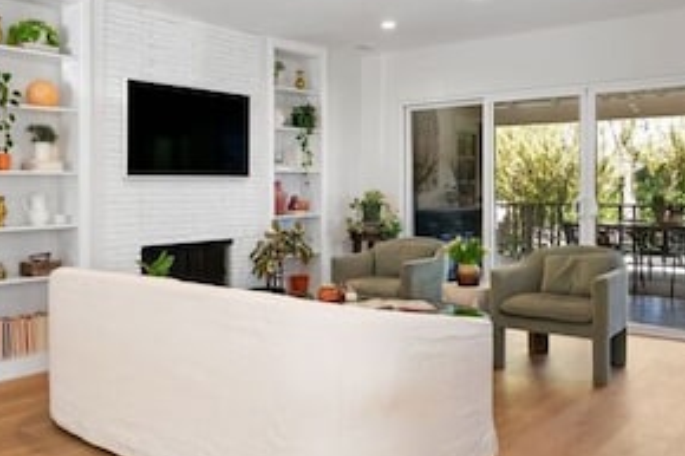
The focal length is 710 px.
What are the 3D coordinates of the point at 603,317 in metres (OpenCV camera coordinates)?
(1.54, 0.52, 4.32)

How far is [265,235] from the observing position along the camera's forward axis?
20.9 feet

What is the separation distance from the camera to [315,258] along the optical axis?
276 inches

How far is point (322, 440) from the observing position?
8.26 feet

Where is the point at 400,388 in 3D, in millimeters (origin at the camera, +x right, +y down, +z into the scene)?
(202, 556, 2568)

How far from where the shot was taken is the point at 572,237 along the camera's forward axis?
630 cm

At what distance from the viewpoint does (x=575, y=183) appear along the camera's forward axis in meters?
6.28

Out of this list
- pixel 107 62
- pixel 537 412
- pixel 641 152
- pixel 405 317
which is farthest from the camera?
pixel 641 152

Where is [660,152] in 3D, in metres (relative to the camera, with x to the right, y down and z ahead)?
(2.59, -0.63, 5.84)

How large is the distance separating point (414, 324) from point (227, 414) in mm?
797

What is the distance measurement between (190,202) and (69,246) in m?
1.06

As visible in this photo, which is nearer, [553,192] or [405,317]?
[405,317]

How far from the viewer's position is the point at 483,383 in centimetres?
298

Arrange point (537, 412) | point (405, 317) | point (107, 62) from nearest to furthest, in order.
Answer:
1. point (405, 317)
2. point (537, 412)
3. point (107, 62)

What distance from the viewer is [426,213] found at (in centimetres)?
734

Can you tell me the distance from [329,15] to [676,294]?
3.64 meters

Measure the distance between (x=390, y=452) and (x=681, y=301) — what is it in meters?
4.25

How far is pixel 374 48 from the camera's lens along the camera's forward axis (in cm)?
709

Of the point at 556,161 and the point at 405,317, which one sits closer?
the point at 405,317

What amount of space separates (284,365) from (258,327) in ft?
0.55

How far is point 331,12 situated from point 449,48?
1706mm

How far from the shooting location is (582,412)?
386 centimetres
